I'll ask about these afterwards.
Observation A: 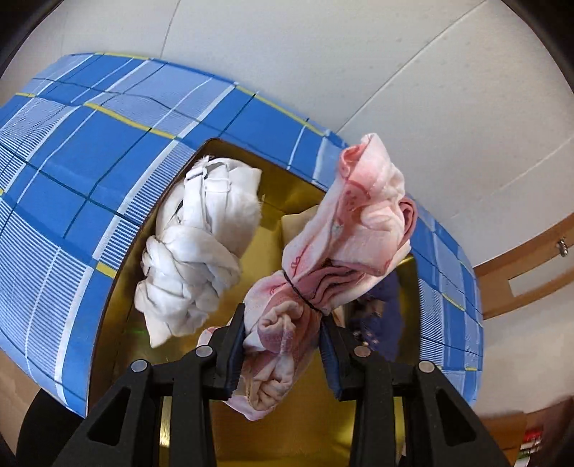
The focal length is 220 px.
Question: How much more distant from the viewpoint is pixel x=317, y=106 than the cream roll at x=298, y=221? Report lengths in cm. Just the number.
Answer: 10.6

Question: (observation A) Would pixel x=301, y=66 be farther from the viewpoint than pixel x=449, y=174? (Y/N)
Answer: N

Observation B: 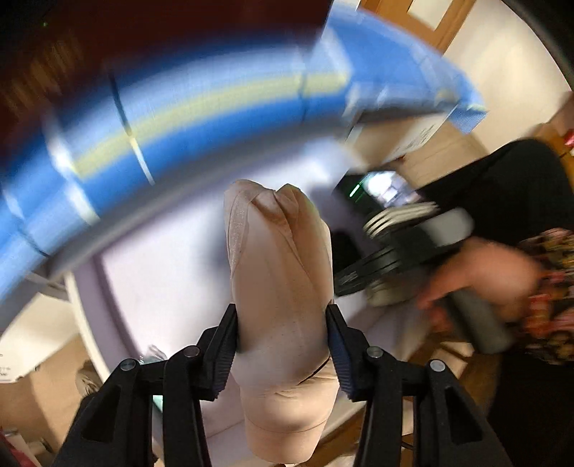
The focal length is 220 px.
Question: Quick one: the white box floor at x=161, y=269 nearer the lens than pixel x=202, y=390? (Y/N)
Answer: N

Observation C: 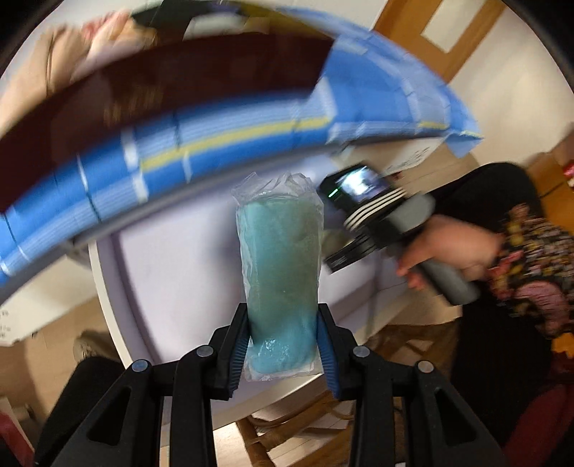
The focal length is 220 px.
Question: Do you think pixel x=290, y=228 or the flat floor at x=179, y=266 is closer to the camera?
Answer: pixel x=290, y=228

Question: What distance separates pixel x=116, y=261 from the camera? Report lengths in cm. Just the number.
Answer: 27.3

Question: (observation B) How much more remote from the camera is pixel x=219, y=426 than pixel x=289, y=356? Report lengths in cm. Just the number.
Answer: 22.4

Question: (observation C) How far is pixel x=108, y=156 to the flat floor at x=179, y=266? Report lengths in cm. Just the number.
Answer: 22.5

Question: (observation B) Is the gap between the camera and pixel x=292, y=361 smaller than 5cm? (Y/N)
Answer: N

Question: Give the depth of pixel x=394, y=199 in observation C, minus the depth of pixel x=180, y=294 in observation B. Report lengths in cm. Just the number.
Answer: -17.0

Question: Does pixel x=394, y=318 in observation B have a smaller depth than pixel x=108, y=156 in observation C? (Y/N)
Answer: N

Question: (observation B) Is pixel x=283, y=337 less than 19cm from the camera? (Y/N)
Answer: Y

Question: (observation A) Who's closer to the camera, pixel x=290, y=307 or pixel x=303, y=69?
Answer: pixel x=290, y=307

